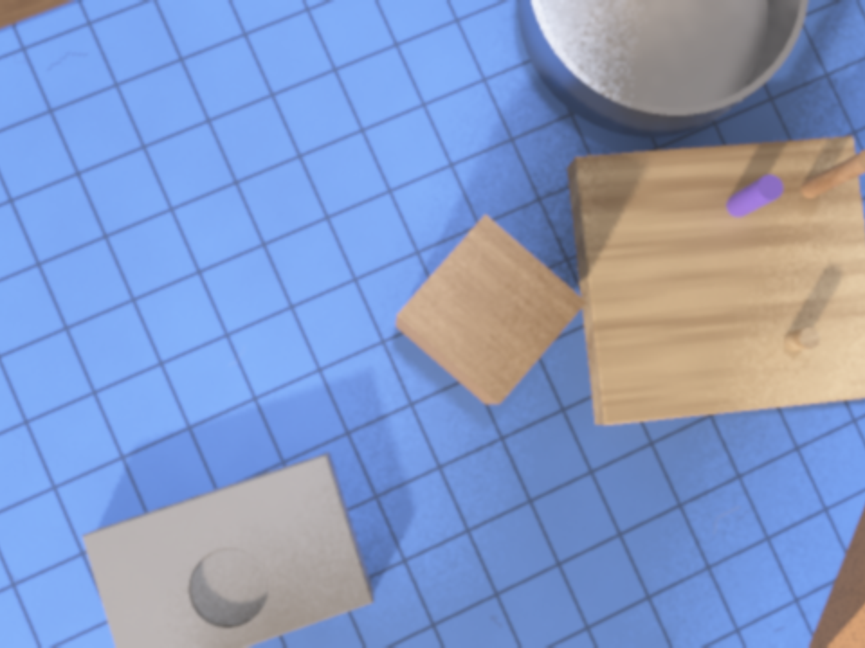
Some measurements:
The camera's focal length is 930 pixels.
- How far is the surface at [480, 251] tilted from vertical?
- about 90°
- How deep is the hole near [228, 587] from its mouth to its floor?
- about 0.3 cm
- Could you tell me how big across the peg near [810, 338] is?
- about 0.6 cm
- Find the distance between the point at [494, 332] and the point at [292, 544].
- about 7.4 cm
